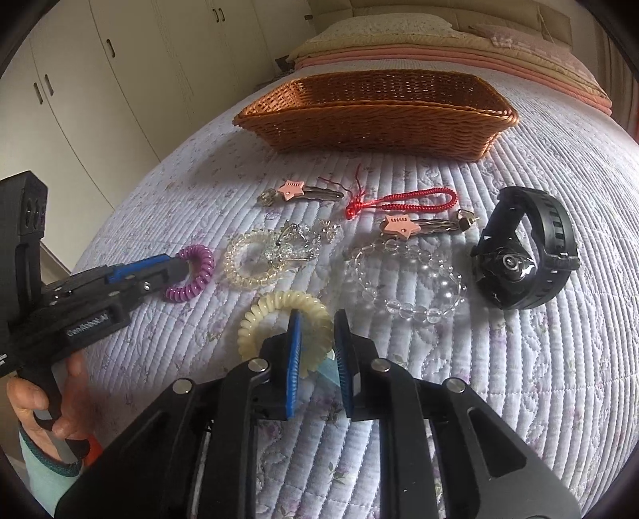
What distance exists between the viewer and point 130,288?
0.114 meters

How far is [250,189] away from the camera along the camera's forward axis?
9.30 inches

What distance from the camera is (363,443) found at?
0.290ft

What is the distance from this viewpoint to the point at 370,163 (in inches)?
8.46

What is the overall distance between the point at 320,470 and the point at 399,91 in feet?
1.297

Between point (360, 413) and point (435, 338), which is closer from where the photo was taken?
point (360, 413)

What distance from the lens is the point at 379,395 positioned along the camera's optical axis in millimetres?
71

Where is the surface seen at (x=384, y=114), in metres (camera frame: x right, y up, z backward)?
(0.053, 0.115, -0.167)

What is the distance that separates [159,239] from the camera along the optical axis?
0.226m

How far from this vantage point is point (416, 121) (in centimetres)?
16.6

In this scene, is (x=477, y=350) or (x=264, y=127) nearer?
(x=477, y=350)

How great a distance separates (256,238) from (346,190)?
83 mm

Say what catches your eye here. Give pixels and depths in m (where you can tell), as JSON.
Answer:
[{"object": "brown wicker basket", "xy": [375, 116], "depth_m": 0.172}, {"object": "cream spiral hair tie", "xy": [283, 323]}, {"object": "red cord", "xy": [399, 200]}, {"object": "black watch", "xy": [527, 255], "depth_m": 0.108}, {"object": "clear spiral tie", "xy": [255, 260]}, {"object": "clear bead bracelet", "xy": [407, 279]}]

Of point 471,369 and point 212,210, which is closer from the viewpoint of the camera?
point 471,369

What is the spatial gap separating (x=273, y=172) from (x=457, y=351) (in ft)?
0.754

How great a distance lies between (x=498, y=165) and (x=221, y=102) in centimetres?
162.0

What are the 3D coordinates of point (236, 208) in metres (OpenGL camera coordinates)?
(-0.077, 0.047, -0.219)

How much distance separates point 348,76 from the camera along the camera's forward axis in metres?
0.282
